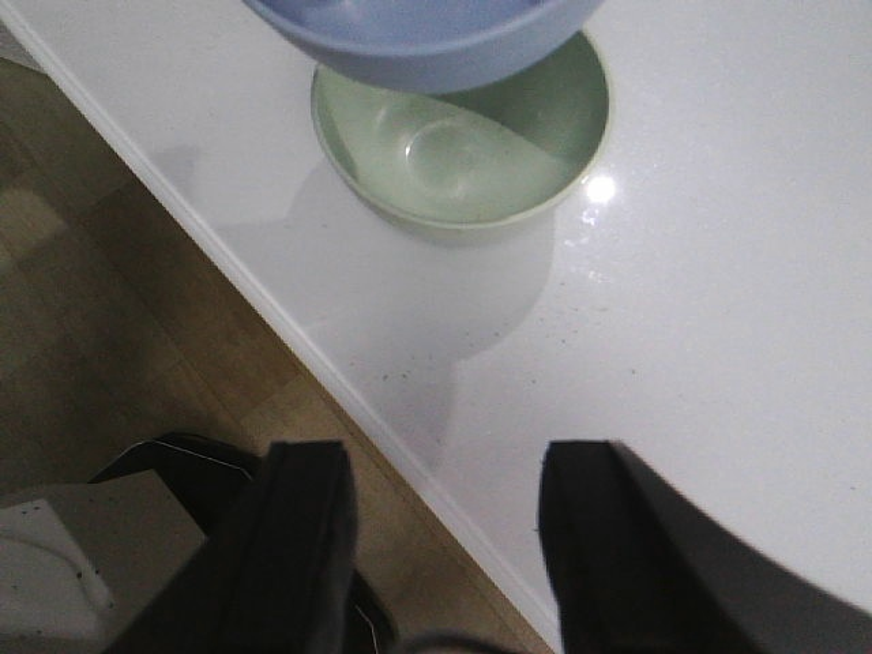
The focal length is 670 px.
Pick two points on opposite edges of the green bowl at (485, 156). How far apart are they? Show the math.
Real size: about 12.0 cm
Edges: (329, 156), (605, 120)
Size in pixels = sqrt((605 - 329)^2 + (156 - 120)^2) = 278 px
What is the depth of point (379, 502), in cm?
103.6
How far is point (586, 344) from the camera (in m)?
0.321
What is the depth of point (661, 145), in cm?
36.0
